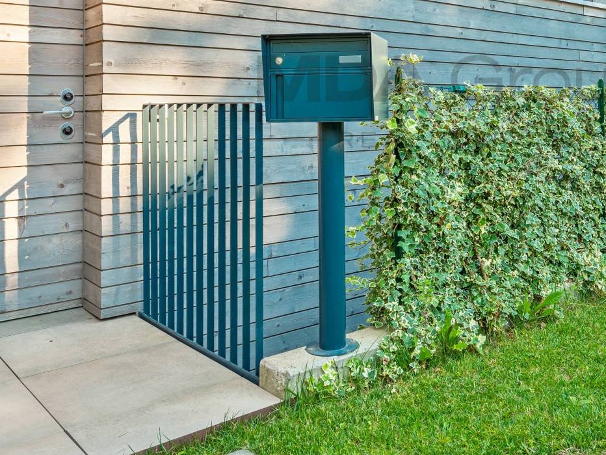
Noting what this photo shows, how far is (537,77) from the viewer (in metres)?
5.73

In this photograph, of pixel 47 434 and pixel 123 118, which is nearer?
pixel 47 434

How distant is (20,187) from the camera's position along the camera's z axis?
4044 mm

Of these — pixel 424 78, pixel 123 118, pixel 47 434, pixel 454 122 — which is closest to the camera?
pixel 47 434

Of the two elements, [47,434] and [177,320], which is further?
[177,320]

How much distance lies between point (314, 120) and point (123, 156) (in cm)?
154

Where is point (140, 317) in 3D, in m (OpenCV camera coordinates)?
(-0.82, 0.47, 4.07)

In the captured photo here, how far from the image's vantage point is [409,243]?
317cm

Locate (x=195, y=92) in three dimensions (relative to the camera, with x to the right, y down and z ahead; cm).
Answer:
(-58, -81, 413)

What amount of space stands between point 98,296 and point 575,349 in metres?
2.57

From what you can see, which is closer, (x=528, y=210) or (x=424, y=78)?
(x=528, y=210)

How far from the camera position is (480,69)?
5334 mm

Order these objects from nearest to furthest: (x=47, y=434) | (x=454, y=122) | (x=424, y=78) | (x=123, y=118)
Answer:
(x=47, y=434) < (x=454, y=122) < (x=123, y=118) < (x=424, y=78)

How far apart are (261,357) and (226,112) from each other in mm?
1758

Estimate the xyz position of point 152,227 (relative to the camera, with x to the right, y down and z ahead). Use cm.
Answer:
(-75, -2, 396)

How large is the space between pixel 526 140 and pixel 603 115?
855mm

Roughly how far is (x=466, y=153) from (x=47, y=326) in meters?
2.41

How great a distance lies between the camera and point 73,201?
4.18m

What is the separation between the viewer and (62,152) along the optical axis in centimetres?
413

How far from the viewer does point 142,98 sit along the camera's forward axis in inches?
157

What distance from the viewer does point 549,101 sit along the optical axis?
146 inches

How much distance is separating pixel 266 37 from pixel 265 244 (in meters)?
1.79

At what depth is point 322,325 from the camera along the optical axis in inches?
117
